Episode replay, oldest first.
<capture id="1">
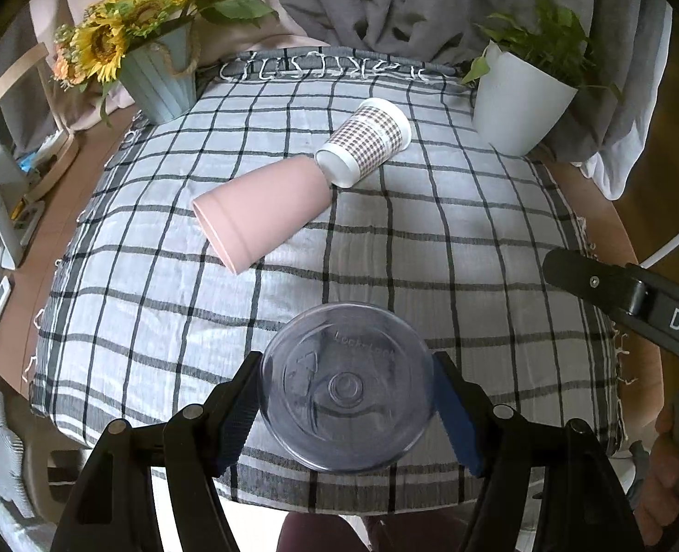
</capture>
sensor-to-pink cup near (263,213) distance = 20.8 centimeters
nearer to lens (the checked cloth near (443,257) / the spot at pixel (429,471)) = The spot at pixel (429,471)
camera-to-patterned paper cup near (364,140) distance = 25.3 centimeters
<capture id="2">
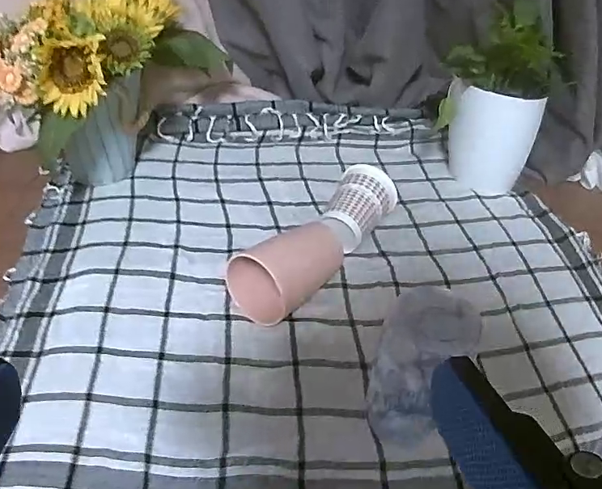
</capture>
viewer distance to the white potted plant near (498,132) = 62.2 centimeters
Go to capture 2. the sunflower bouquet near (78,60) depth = 48.0 centimeters
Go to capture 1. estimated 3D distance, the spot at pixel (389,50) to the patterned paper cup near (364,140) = 30.9 centimeters
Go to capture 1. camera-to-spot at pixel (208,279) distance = 24.0 centimeters
